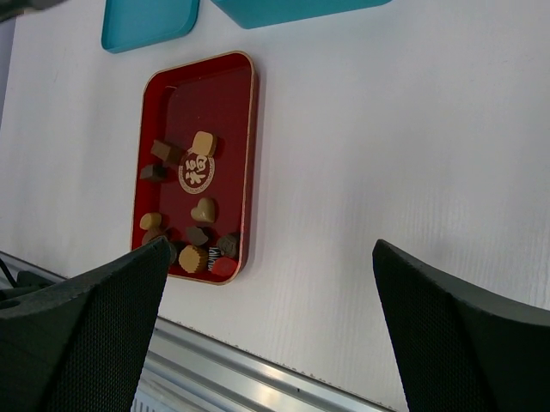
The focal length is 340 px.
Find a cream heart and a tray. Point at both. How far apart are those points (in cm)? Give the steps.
Cream heart: pixel (204, 210), depth ~ 35.7 cm
Tray: pixel (209, 94), depth ~ 38.3 cm
Offset across the image ~ 13.2 cm
Depth offset = 38.3 - 35.7 = 2.6 cm
Distance = sqrt(offset across the image**2 + depth offset**2) = sqrt(13.2**2 + 2.6**2) = 13.5 cm
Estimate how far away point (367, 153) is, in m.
0.285
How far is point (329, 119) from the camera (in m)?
0.305
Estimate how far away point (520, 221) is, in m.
0.226
